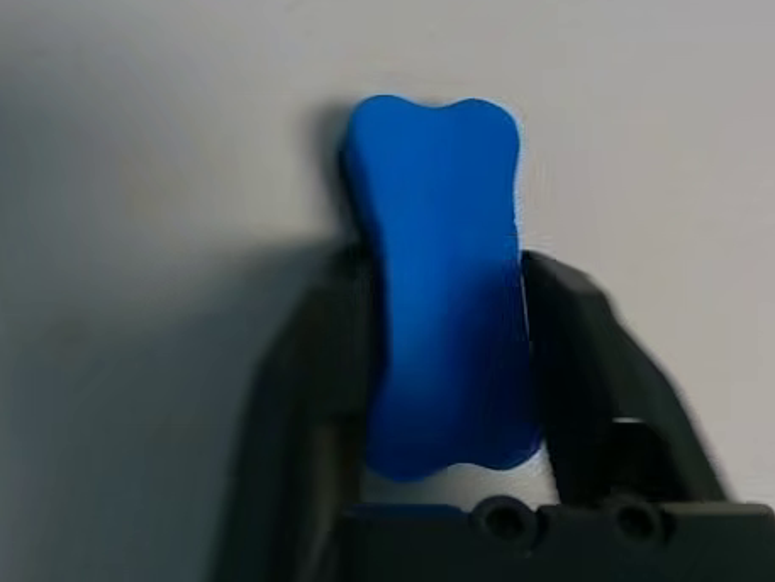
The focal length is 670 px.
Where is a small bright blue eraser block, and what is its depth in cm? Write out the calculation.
Pixel: (431, 172)
Edges: (427, 108), (451, 463)
Span in the image = sqrt((451 - 427)^2 + (463 - 108)^2) = 356 px
Physical span ≈ 6.5 cm
Distance from the camera = focal length * physical span / span in the image = 670 * 6.5 / 356 = 12.2 cm
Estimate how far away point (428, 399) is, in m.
0.115
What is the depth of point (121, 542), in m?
0.123
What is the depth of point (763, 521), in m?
0.069
